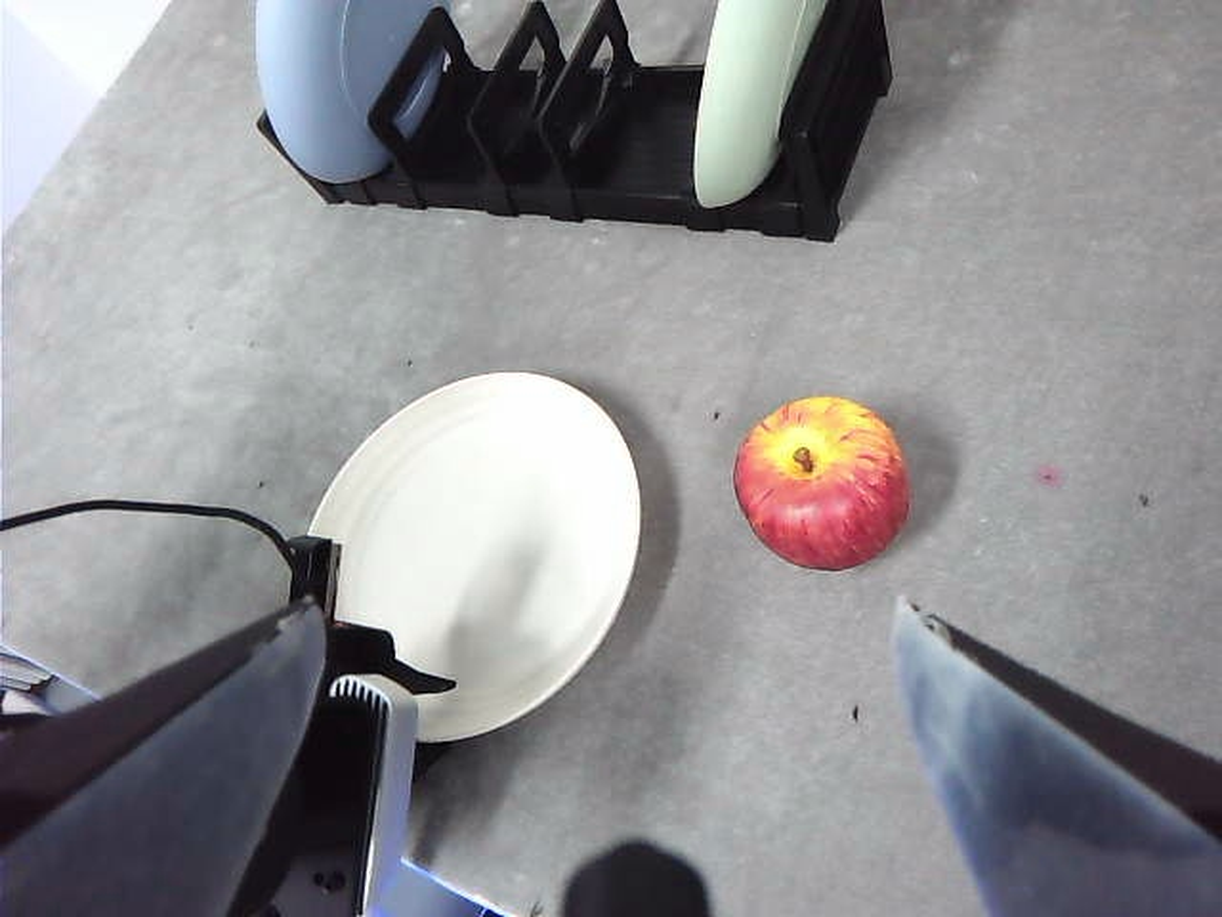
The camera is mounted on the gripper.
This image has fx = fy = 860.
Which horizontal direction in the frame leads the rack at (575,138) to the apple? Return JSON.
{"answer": "right"}
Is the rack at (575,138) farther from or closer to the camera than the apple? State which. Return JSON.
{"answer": "farther"}
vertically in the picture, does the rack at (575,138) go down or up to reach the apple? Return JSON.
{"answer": "down"}
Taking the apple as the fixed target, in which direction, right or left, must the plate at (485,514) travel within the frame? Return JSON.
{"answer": "right"}
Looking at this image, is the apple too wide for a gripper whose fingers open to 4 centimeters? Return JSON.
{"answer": true}
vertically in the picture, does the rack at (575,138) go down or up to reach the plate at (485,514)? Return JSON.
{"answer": "down"}
